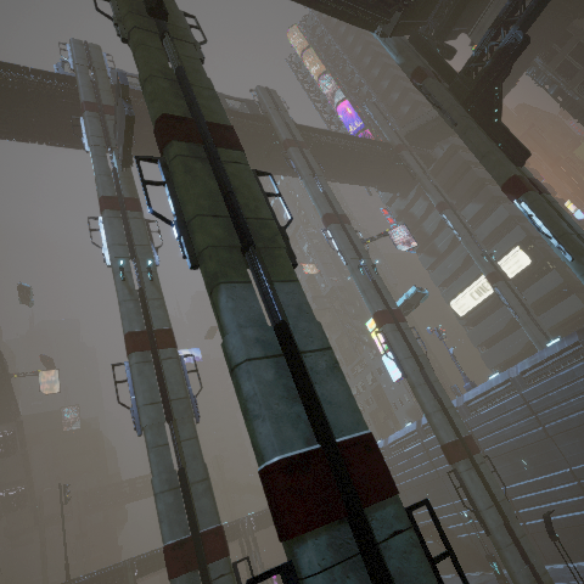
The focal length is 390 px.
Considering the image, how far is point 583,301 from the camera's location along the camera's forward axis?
123 ft

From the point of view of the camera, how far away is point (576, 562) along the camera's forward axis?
27.0 meters

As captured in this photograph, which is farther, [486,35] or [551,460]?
[551,460]

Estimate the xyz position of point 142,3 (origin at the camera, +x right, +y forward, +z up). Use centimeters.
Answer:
(-499, 1390, 955)

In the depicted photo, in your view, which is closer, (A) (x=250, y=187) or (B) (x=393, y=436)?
(A) (x=250, y=187)

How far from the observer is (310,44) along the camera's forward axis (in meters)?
67.9

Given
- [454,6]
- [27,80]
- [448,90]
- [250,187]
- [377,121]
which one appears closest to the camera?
[250,187]

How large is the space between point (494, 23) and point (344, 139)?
2385 cm

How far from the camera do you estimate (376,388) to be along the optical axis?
66.0 metres

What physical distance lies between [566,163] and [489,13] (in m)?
55.1

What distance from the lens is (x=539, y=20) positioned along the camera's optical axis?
35.9 meters

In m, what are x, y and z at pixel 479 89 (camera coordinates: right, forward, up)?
(9.43, 20.78, 10.04)

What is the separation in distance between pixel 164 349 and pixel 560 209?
62.6ft

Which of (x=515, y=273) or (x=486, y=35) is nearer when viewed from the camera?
(x=486, y=35)

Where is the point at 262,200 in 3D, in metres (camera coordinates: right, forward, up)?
(-0.74, 9.87, 2.21)

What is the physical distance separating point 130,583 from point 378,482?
45.3 metres

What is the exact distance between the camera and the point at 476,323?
156 ft

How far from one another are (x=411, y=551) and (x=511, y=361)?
44.8 meters

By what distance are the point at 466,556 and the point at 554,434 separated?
51.9 feet

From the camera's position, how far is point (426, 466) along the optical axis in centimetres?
3814

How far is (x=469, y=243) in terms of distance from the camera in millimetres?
37223

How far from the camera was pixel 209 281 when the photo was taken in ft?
25.9

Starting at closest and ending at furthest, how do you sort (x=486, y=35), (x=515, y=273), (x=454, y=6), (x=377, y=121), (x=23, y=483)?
(x=486, y=35), (x=454, y=6), (x=515, y=273), (x=377, y=121), (x=23, y=483)
